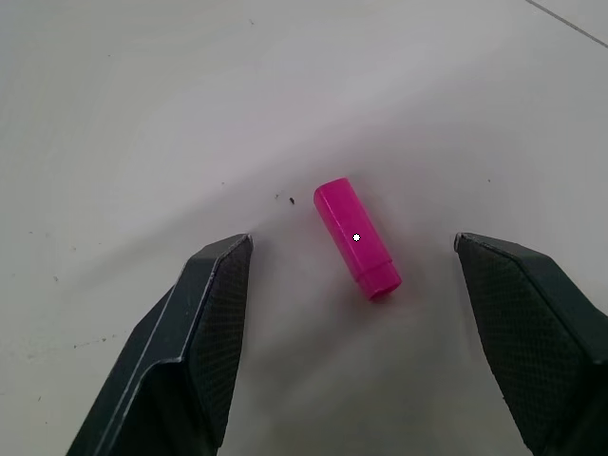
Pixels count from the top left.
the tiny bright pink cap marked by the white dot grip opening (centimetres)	1.1
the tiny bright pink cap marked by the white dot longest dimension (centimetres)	3.3
